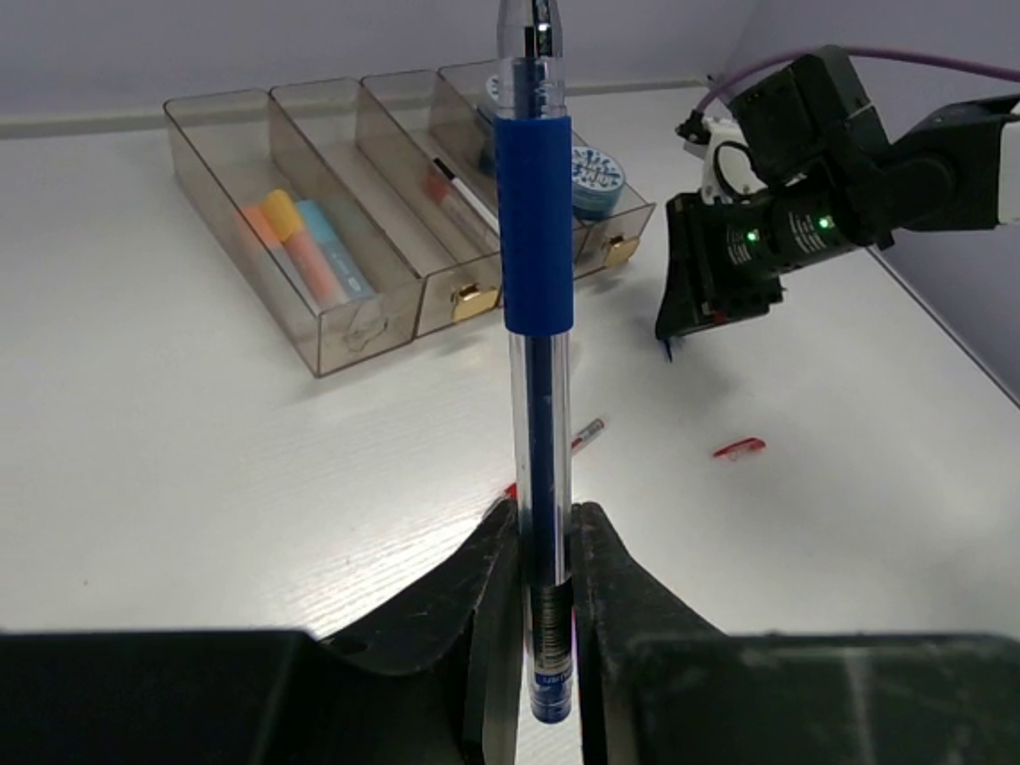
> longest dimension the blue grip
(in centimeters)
roughly 2.8 centimeters
